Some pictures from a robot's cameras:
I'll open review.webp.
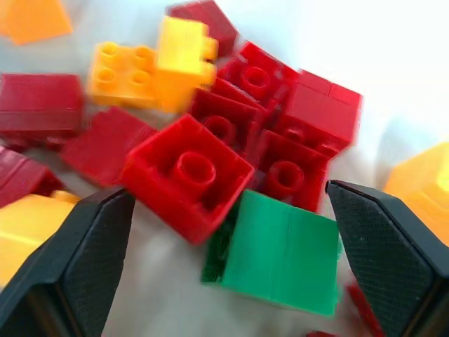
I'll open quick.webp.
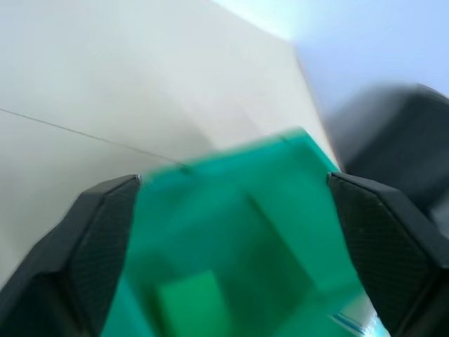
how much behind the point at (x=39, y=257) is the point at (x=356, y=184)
1 in
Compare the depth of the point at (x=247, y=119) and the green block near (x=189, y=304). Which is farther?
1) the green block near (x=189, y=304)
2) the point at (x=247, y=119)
2
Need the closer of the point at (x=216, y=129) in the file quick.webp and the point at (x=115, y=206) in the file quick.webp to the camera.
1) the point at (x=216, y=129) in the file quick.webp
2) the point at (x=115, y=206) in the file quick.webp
2
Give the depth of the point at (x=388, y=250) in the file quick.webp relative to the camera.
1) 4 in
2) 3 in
2
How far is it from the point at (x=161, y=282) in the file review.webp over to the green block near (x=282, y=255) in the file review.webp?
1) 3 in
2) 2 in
2
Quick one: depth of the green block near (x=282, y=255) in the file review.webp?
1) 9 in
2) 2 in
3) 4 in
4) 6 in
3
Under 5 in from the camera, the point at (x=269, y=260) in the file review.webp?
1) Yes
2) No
1
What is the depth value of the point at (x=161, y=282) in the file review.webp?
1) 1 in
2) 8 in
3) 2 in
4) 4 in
4
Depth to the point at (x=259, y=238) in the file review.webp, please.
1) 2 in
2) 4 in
2
